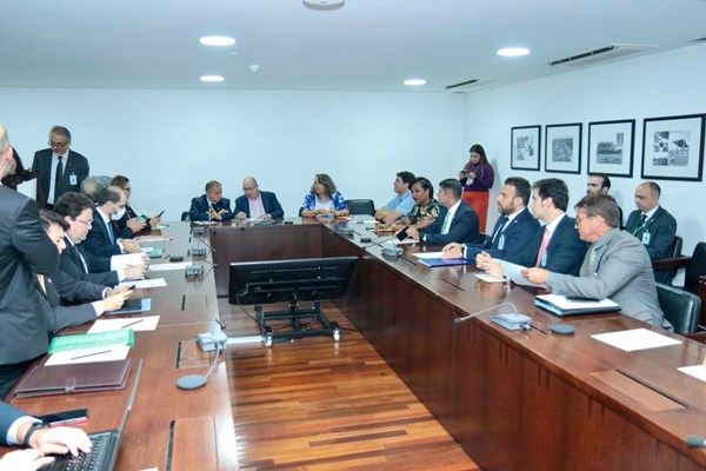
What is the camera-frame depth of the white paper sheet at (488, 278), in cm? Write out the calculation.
Edge pixels: (473, 275), (505, 281)
Actual span parallel to the image plane ≈ 17.4 cm
Span in the image = √((505 - 473)² + (281 - 275)²) = 33 px
Focal length ≈ 590 px
Distance from the camera = focal length · actual span / span in the image = 590 · 17.4 / 33 = 311.1 cm
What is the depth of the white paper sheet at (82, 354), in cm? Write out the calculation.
Edge pixels: (46, 360), (129, 351)
Actual span parallel to the image plane ≈ 28.7 cm
Span in the image = √((129 - 46)² + (360 - 351)²) = 83 px
Distance from the camera = focal length · actual span / span in the image = 590 · 28.7 / 83 = 204.0 cm
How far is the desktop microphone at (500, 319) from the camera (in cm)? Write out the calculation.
Edge pixels: (454, 318), (530, 328)
Actual span parallel to the image plane ≈ 30.0 cm
Span in the image = √((530 - 454)² + (328 - 318)²) = 77 px
Distance from the camera = focal length · actual span / span in the image = 590 · 30.0 / 77 = 229.9 cm
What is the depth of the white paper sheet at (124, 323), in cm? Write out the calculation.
Edge pixels: (90, 327), (158, 322)
Actual span parallel to the image plane ≈ 28.4 cm
Span in the image = √((158 - 90)² + (327 - 322)²) = 68 px
Distance from the camera = focal length · actual span / span in the image = 590 · 28.4 / 68 = 246.4 cm
